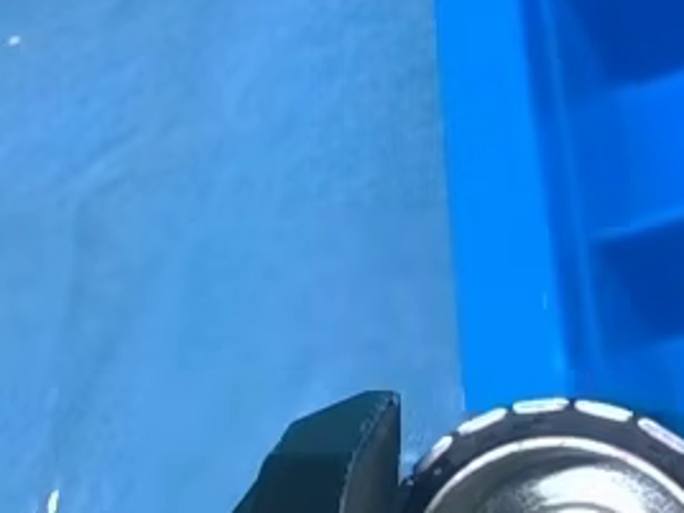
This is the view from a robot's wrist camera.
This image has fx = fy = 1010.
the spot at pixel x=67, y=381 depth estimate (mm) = 247
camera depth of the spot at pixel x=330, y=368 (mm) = 207
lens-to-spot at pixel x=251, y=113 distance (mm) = 264
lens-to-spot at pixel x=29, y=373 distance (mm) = 256
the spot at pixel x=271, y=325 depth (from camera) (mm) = 222
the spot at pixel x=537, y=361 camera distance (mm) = 127
